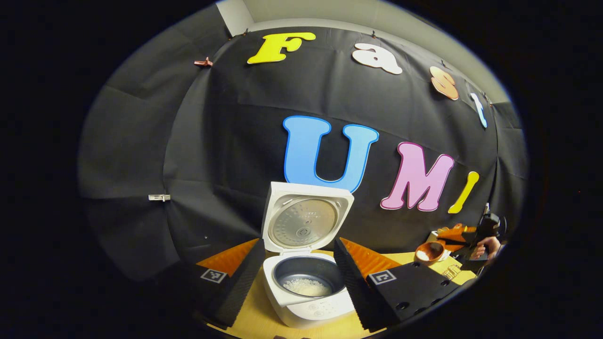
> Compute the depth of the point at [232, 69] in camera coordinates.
48.1 cm
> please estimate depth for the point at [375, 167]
50.4 cm
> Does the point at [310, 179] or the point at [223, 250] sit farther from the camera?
the point at [223, 250]
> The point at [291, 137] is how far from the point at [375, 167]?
32.6 cm
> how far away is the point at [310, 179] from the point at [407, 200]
43.2 cm
